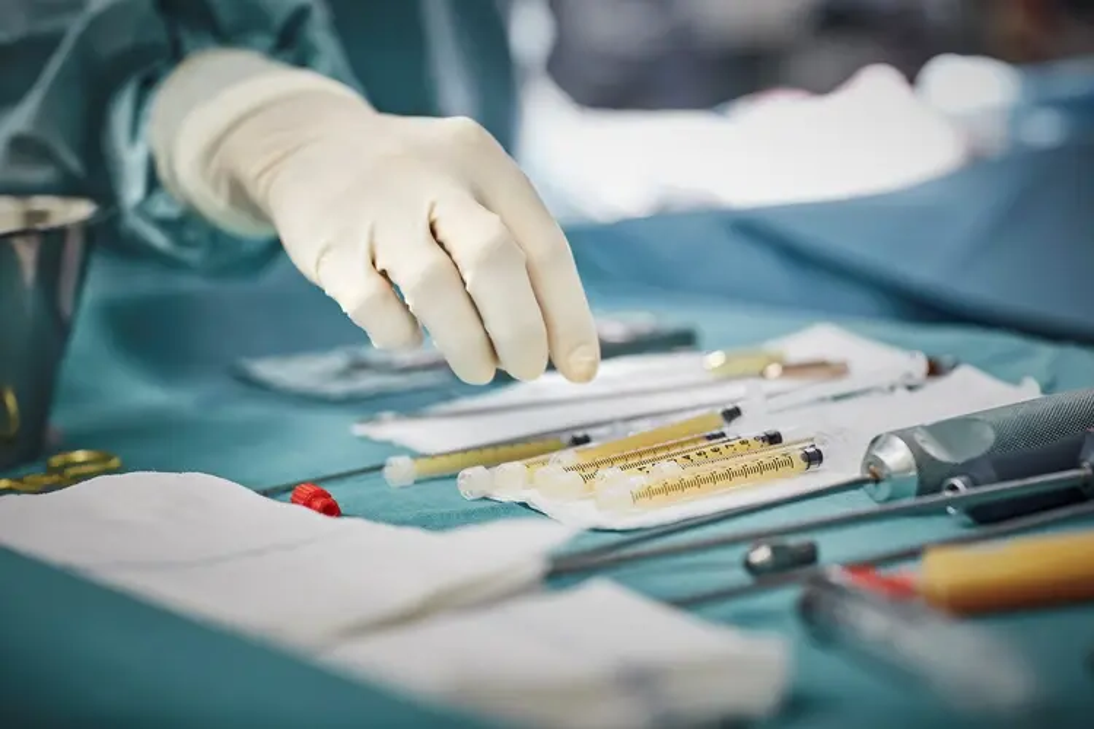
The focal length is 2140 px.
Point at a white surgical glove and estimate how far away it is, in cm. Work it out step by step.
Position in the image: (379, 212)
Edge pixels: (165, 85), (598, 347)
Size in pixels = sqrt((598 - 165)^2 + (347 - 85)^2) = 506 px
Physical size ≈ 21.7 cm
Depth = focal length * physical size / size in pixels = 2140 * 21.7 / 506 = 91.8 cm
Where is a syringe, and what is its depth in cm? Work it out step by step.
Position in the image: (594, 452)
Edge pixels: (460, 487), (740, 414)
Size in pixels = sqrt((740 - 460)^2 + (487 - 414)^2) = 289 px
Physical size ≈ 11.7 cm
Depth = focal length * physical size / size in pixels = 2140 * 11.7 / 289 = 86.6 cm
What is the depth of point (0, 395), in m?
0.932
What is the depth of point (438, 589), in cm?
69.1
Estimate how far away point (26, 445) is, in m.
0.947
